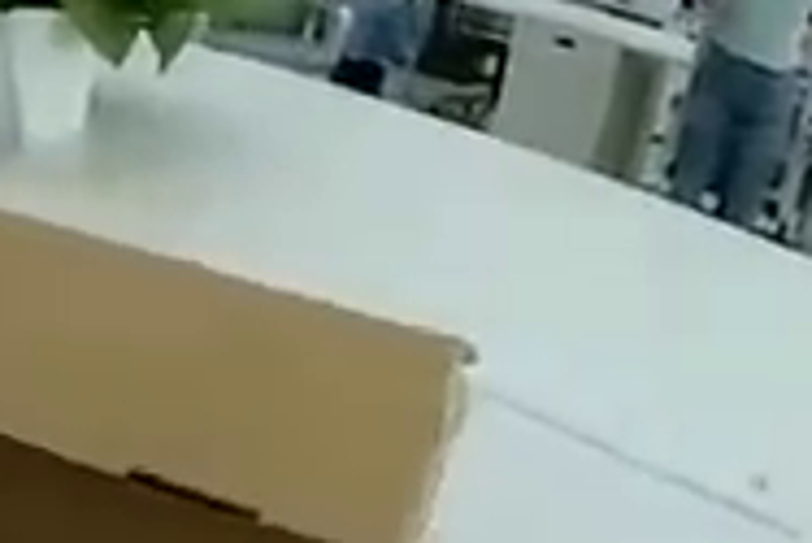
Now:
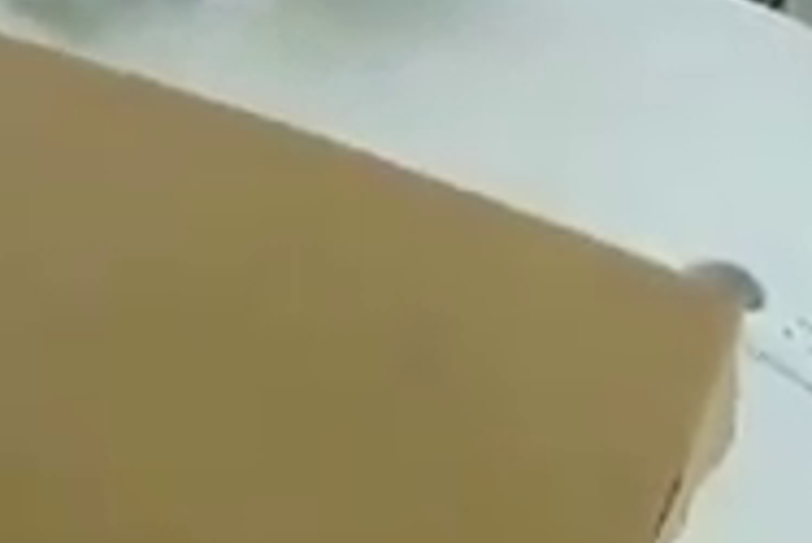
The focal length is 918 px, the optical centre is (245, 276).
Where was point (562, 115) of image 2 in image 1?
[321, 237]
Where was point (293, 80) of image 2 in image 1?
[118, 220]
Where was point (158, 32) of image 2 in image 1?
out of view
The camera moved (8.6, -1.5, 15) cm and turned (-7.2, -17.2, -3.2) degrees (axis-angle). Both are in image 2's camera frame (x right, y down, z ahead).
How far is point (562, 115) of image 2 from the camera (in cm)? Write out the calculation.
In image 1: (321, 237)
Lens distortion: too large to triangulate
Depth ≈ 49.7 cm
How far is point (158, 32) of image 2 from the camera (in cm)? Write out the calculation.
In image 1: out of view, so can't triangulate
Depth ≈ 57.2 cm
